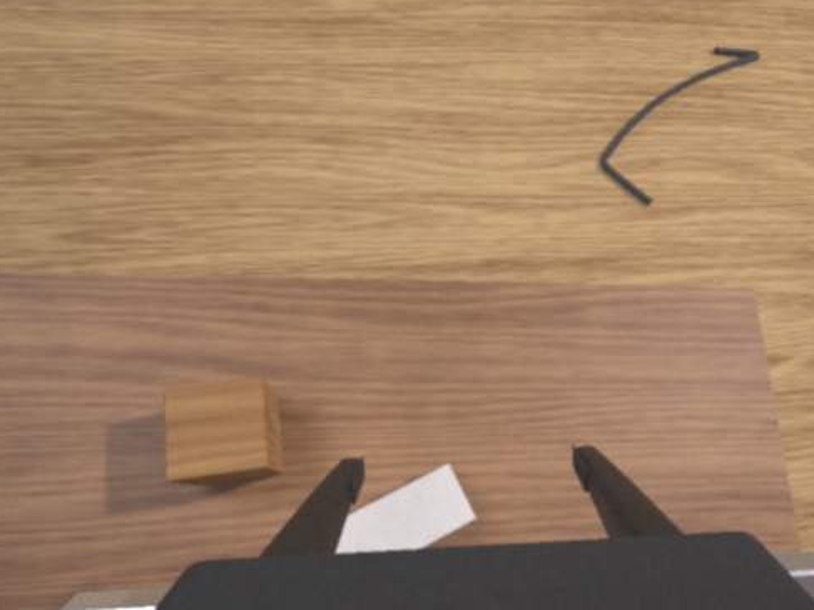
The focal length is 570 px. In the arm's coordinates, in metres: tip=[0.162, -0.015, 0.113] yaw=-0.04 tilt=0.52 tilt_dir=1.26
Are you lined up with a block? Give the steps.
Block: pixel (408, 515)
Spot straight below the gripper: (435, 479)
Error right in the picture ≈ -0.012 m
Error up in the picture ≈ -0.016 m
Picture right, in the arm's axes = (cos(yaw), sin(yaw)) = (cos(-0.04), sin(-0.04)) = (0.999, -0.040)
Picture up, in the arm's axes = (-sin(yaw), cos(yaw)) = (0.040, 0.999)
Move = error right × picture right + error up × picture up = -0.012 × (0.999, -0.040) + (-0.016) × (0.040, 0.999) = (-0.013, -0.016) m
Goal = tip + move = (0.162, -0.015) + (-0.013, -0.016) = (0.149, -0.031) m
Length of the move = √((-0.013)² + (-0.016)²) = 0.021 m
Lined up (within 0.02 m)? 0.021 ≥ 0.02, so no
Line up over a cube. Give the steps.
Cube: pixel (221, 432)
Spot straight below the gripper: (435, 479)
Error right in the picture ≈ -0.087 m
Error up in the picture ≈ 0.022 m
Picture right, in the arm's axes = (cos(yaw), sin(yaw)) = (cos(-0.04), sin(-0.04)) = (0.999, -0.040)
Picture up, in the arm's axes = (-sin(yaw), cos(yaw)) = (0.040, 0.999)
Move = error right × picture right + error up × picture up = -0.087 × (0.999, -0.040) + 0.022 × (0.040, 0.999) = (-0.086, 0.025) m
Goal = tip + move = (0.162, -0.015) + (-0.086, 0.025) = (0.076, 0.010) m
Length of the move = √((-0.086)² + 0.025²) = 0.090 m
Lined up to begin with (within 0.02 m)? 0.090 ≥ 0.02, so no
